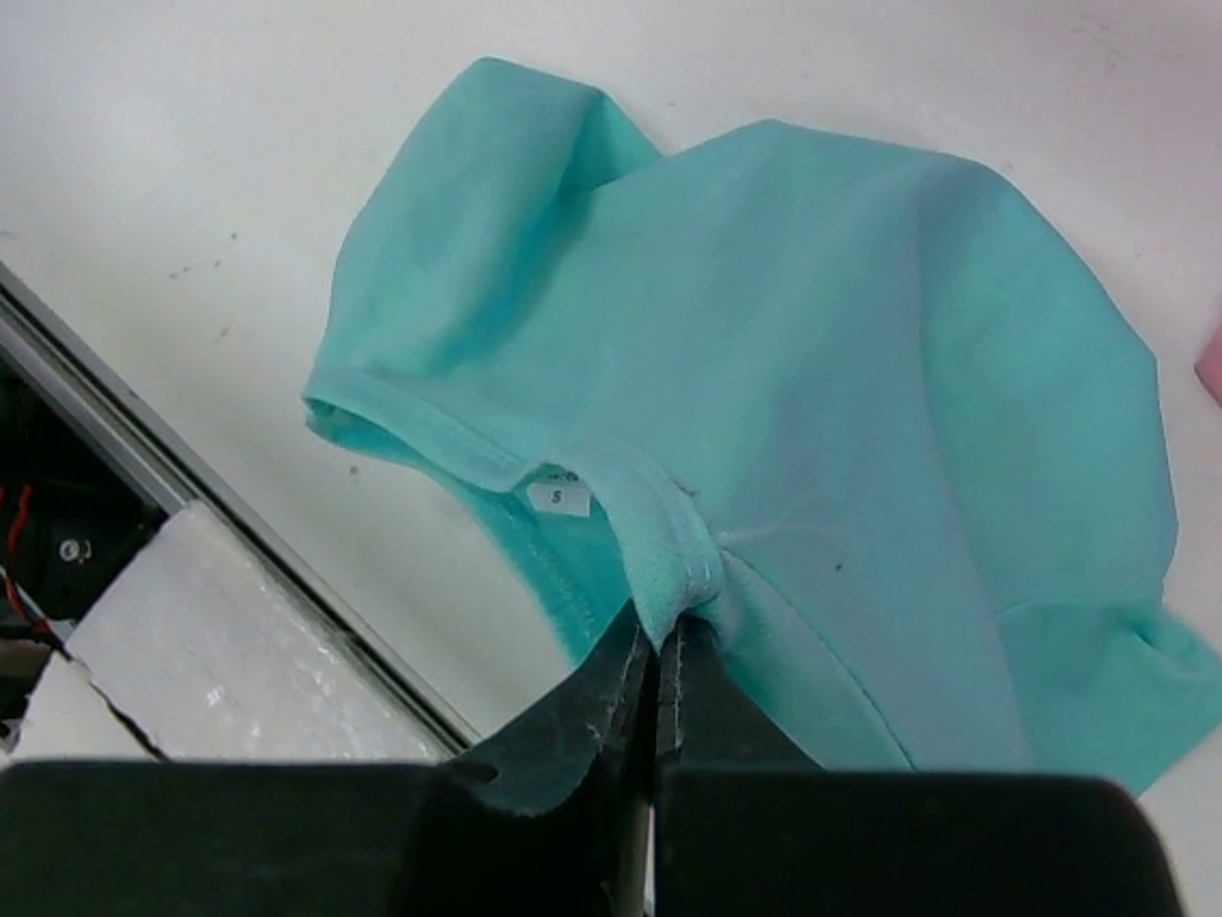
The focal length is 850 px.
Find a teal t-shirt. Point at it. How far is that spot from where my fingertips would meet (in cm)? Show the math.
Where the fingertips would meet: pixel (663, 619), depth: about 14.9 cm
Teal t-shirt: pixel (786, 382), depth: about 23.9 cm
Forward = object depth - fingertip depth = 23.9 - 14.9 = 9.0 cm
Right of the fingertips: about 3.1 cm
Down from the fingertips: about -5.5 cm
Straight-line distance = sqrt(forward^2 + right^2 + down^2) = sqrt(9.0^2 + 3.1^2 + (-5.5)^2) = 11.0 cm
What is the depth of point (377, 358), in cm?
28.4
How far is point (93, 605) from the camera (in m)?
0.382
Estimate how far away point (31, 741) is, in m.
0.384
